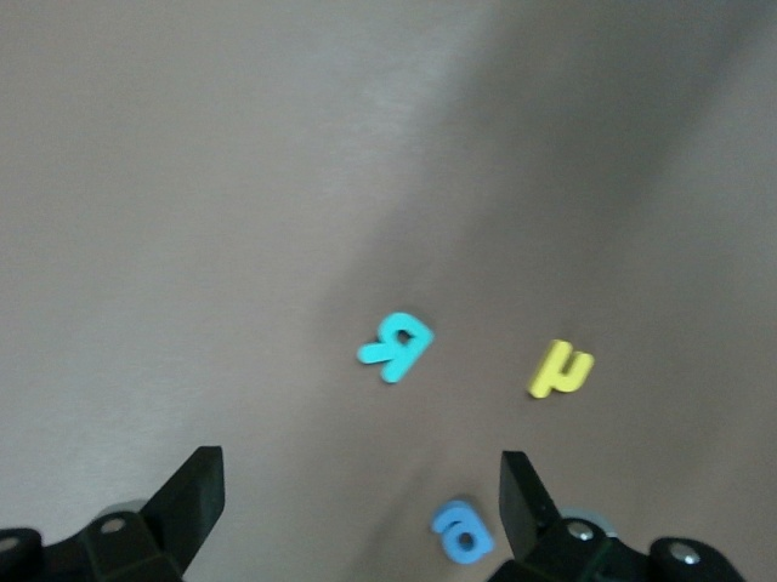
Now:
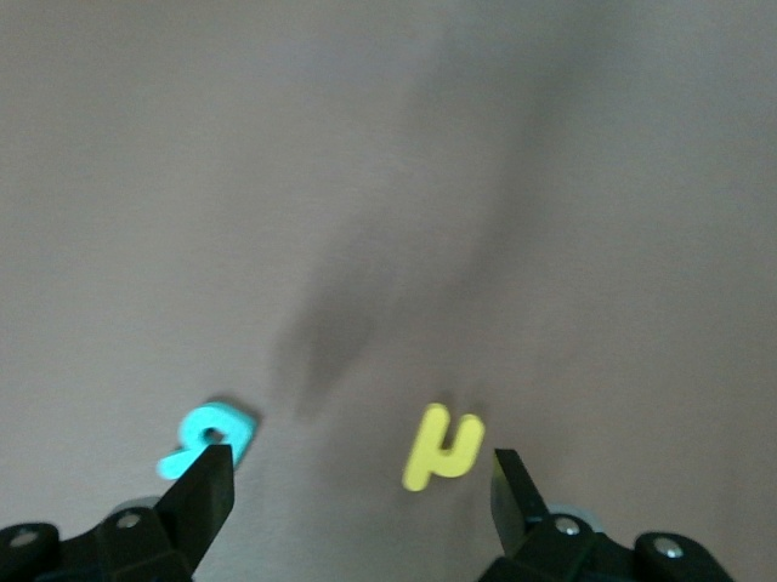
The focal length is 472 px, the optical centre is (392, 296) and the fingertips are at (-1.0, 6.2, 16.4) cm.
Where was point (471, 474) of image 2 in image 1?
[580, 392]
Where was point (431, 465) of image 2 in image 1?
[552, 382]
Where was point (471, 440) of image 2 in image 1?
[583, 368]
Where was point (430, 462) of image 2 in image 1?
[551, 380]
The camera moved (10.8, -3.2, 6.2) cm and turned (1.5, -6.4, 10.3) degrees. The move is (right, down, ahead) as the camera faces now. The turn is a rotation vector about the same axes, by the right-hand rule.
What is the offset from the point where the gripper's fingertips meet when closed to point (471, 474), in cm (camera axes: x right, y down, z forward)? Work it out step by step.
In image 1: (580, 392)
Lens distortion: small
With the camera's turn undone = (580, 392) rotated by (-1.5, 6.4, -10.3) degrees = (662, 368)
Disparity in x = 662 − 471 = 191 px
Pixels from centre = 662 − 392 = 270 px
Depth = (focal length × move right − pixels from centre × move ahead) ÷ disparity = (472 × 10.8 − 270 × 6.2) ÷ 191 = (5097.6 − 1674) ÷ 191 = 3423.6 ÷ 191 = 17.9 cm
Right of the camera = (x − centre x) × depth ÷ focal length = (471 − 392) × 17.9 ÷ 472 = 3.0 cm
Down from the camera = (y − centre y) × depth ÷ focal length = (474 − 296) × 17.9 ÷ 472 = 6.8 cm
From the fingertips = (right, down, depth) − fingertips = (3.0, 6.8, 17.9) − (-1.0, 6.2, 16.4) = (4.0, 0.6, 1.5) cm
Between the fingers? no
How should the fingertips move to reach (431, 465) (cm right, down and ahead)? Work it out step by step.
In image 1: (552, 382)
Lens distortion: small
With the camera's turn undone = (552, 382) rotated by (-1.5, 6.4, -10.3) degrees = (629, 363)
Disparity in x = 629 − 431 = 198 px
Pixels from centre = 629 − 392 = 237 px
Depth = (focal length × move right − pixels from centre × move ahead) ÷ disparity = (472 × 10.8 − 237 × 6.2) ÷ 198 = (5097.6 − 1469.4) ÷ 198 = 3628.2 ÷ 198 = 18.3 cm
Right of the camera = (x − centre x) × depth ÷ focal length = (431 − 392) × 18.3 ÷ 472 = 1.5 cm
Down from the camera = (y − centre y) × depth ÷ focal length = (465 − 296) × 18.3 ÷ 472 = 6.6 cm
From the fingertips = (right, down, depth) − fingertips = (1.5, 6.6, 18.3) − (-1.0, 6.2, 16.4) = (2.5, 0.4, 1.9) cm
Between the fingers? no
